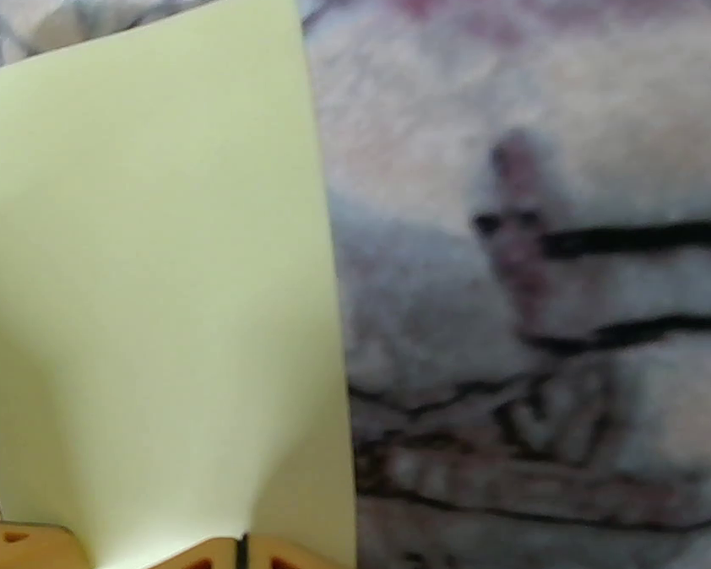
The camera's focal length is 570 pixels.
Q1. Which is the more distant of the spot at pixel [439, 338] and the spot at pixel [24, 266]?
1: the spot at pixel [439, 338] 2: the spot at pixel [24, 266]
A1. 2

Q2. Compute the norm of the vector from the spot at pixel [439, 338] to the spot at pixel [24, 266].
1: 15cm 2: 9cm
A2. 2

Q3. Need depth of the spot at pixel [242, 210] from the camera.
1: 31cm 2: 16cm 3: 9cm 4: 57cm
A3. 3

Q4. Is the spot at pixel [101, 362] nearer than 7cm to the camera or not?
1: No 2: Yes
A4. 1

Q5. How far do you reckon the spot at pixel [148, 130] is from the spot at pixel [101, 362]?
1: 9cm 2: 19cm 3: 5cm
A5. 3

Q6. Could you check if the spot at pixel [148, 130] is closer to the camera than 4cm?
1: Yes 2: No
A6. 2

